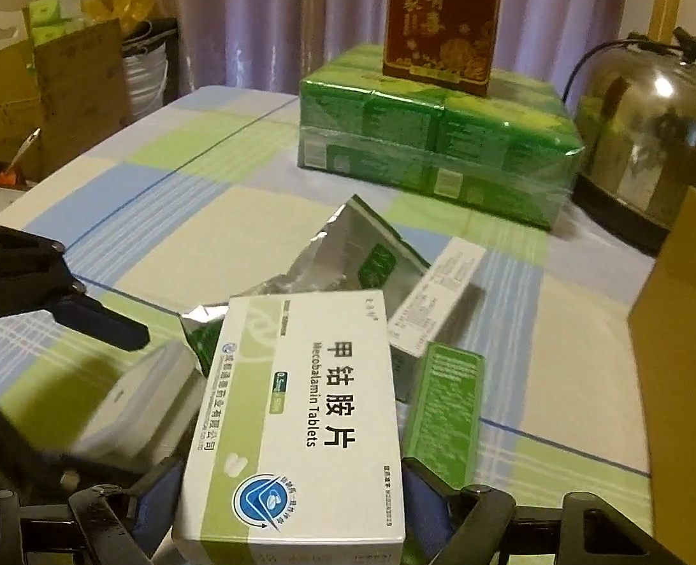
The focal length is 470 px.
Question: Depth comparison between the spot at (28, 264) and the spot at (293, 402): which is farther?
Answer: the spot at (28, 264)

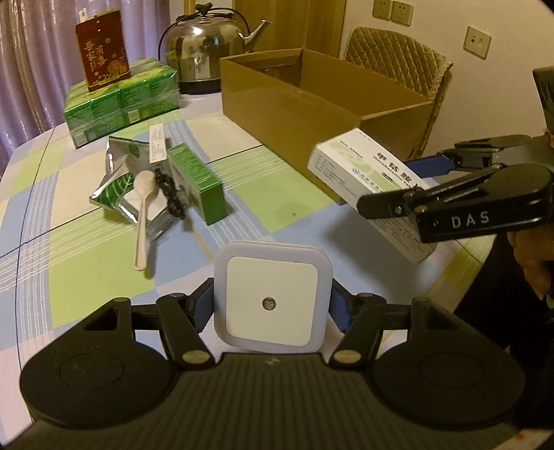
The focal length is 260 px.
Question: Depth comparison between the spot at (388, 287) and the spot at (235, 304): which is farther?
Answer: the spot at (388, 287)

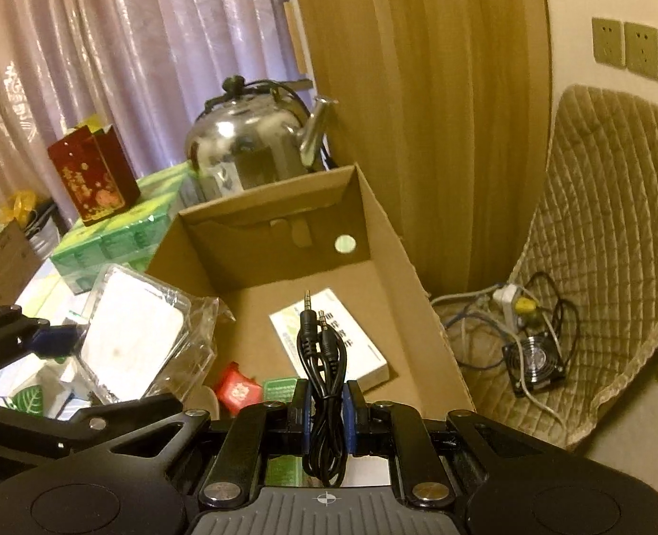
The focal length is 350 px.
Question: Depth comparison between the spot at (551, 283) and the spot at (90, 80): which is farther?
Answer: the spot at (90, 80)

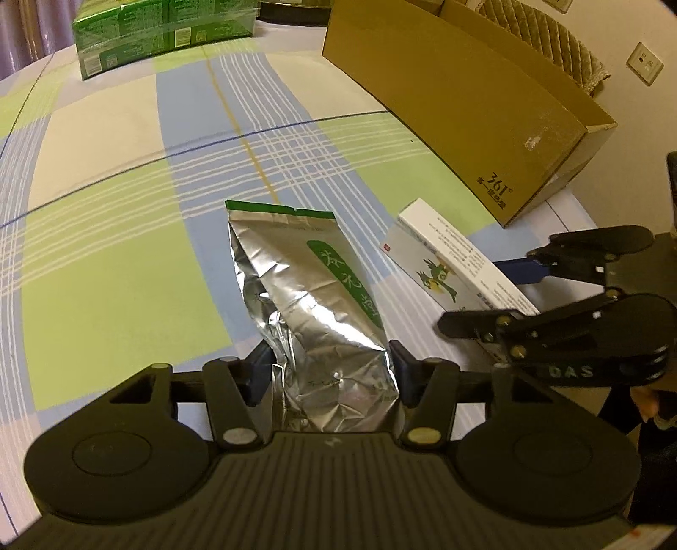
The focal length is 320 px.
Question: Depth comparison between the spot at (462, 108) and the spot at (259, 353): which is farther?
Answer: the spot at (462, 108)

